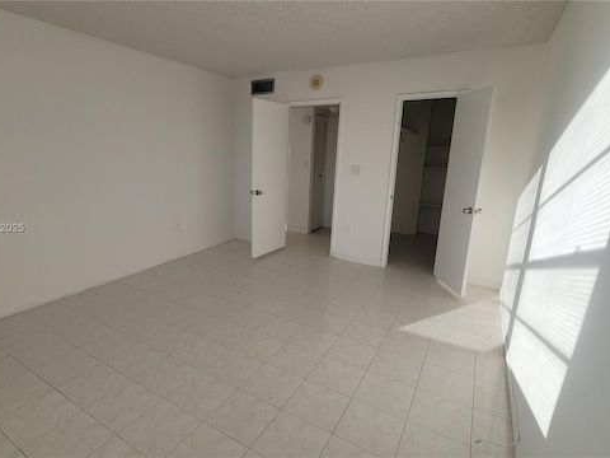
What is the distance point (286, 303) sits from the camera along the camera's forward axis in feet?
10.1

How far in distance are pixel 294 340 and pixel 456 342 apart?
1255 mm

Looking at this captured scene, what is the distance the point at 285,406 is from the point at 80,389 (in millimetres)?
1222

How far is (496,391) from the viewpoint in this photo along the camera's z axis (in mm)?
2119

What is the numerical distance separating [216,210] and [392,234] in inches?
125

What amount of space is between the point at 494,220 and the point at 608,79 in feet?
8.15

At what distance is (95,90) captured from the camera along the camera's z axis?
2.93m

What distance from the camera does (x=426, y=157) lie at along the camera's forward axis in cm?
606

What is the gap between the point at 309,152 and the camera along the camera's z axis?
5612mm

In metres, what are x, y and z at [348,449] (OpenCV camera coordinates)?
(0.20, 1.07, 1.59)

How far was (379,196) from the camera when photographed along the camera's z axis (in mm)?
4136

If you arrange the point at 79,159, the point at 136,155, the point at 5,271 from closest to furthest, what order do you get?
the point at 5,271
the point at 79,159
the point at 136,155

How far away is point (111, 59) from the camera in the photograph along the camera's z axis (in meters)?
3.03

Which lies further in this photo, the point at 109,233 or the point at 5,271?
the point at 109,233

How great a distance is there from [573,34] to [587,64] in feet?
2.10

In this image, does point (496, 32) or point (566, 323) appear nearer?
point (566, 323)

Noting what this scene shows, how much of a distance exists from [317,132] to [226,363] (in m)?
4.58

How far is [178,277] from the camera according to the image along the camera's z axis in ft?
11.6

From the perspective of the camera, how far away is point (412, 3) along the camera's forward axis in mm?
2396

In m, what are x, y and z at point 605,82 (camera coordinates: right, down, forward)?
(1.15, -0.57, 1.40)

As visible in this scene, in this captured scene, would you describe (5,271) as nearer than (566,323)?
No

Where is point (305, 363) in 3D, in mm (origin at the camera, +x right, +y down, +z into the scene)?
(-9, 921, 2216)

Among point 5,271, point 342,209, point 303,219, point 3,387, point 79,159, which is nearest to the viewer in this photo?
point 3,387
